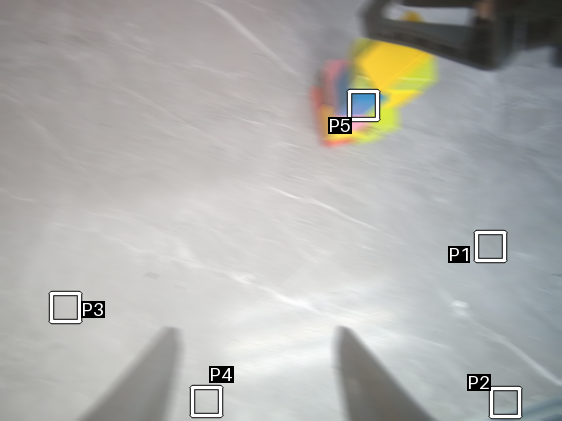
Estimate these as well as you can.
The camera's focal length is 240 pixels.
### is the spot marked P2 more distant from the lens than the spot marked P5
yes

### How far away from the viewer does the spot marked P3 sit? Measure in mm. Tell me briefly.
Roughly 210 millimetres from the viewpoint.

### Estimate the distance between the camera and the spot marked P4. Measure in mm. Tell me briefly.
236 millimetres from the camera.

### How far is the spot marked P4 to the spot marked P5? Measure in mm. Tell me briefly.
roughly 303 millimetres

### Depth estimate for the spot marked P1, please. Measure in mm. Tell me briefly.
308 millimetres from the camera.

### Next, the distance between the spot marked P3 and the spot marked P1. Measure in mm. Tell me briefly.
About 468 millimetres, straight-line.

